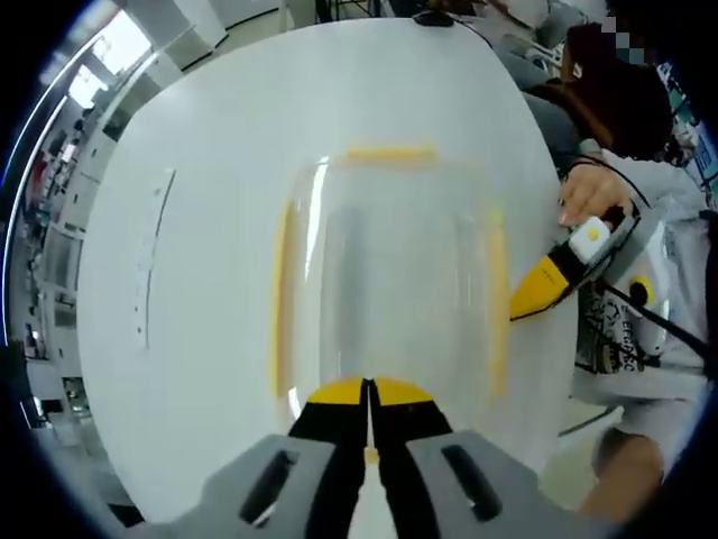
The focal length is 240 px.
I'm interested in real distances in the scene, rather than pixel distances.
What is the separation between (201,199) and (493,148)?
14.50 inches

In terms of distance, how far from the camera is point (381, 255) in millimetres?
210

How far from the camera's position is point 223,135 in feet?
0.887

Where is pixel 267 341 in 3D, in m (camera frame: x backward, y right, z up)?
(-0.207, -0.094, -0.071)

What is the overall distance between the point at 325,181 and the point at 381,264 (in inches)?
4.11

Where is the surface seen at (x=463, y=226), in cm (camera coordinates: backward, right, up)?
(-20.6, 9.2, 3.9)

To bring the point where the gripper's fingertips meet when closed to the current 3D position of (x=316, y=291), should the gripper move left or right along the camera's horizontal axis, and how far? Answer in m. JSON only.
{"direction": "left", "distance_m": 0.041}

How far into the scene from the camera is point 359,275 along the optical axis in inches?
8.22

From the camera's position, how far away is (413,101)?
241mm

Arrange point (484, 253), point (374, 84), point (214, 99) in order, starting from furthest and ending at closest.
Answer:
point (214, 99) > point (374, 84) > point (484, 253)

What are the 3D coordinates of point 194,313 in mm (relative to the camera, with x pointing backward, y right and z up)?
(-223, -200, -53)

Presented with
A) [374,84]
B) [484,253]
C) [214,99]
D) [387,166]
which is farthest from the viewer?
[214,99]

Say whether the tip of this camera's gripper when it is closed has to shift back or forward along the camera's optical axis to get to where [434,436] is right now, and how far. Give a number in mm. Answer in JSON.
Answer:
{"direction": "back", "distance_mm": 69}

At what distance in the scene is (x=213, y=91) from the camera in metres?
0.312

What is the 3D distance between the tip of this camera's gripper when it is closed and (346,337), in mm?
78

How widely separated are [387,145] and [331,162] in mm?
63

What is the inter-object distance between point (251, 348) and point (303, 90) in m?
0.347

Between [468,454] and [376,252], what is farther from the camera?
[376,252]

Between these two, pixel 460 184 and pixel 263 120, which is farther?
pixel 263 120

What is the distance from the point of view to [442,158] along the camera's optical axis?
22.1 centimetres

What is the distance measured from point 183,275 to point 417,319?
0.913ft

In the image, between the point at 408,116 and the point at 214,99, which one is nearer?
the point at 408,116

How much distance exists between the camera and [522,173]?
0.208m

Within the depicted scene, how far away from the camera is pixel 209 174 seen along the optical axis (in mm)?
258

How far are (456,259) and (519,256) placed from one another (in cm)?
6.9

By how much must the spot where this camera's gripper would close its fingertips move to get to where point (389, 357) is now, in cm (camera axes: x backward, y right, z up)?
(-6.9, 2.4, -2.6)

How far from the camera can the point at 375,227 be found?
0.706ft
